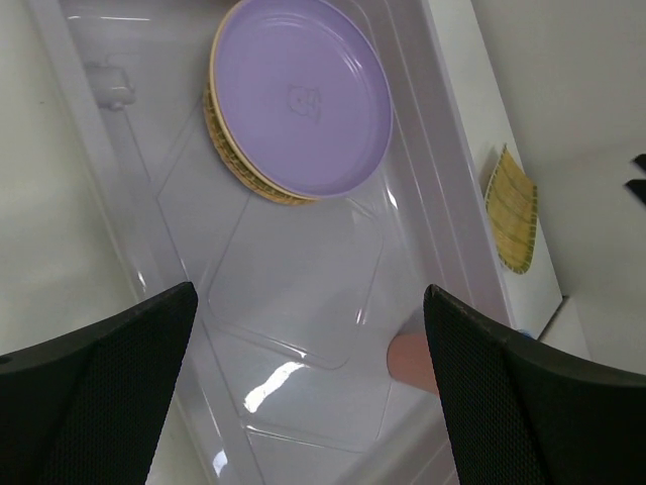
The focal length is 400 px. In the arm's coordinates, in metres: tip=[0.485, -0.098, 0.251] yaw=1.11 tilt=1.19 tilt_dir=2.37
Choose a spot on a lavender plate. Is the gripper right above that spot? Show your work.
Lavender plate: at (301, 95)
Spot straight below the gripper: (148, 309)
Gap right in the image ≈ 0.111 m
Gap up in the image ≈ 0.213 m
Image right, in the arm's axes = (cos(yaw), sin(yaw)) = (cos(1.11), sin(1.11)) = (0.445, 0.896)
Image up, in the arm's axes = (-sin(yaw), cos(yaw)) = (-0.896, 0.445)
Move = gap right * image right + gap up * image up = 0.111 * (0.445, 0.896) + 0.213 * (-0.896, 0.445) = (-0.141, 0.194) m
New position = tip + move = (0.485, -0.098) + (-0.141, 0.194) = (0.344, 0.096) m
Length of the move = sqrt((-0.141)^2 + 0.194^2) = 0.240 m
Lined up (within 0.02 m)? 0.240 >= 0.02, so no
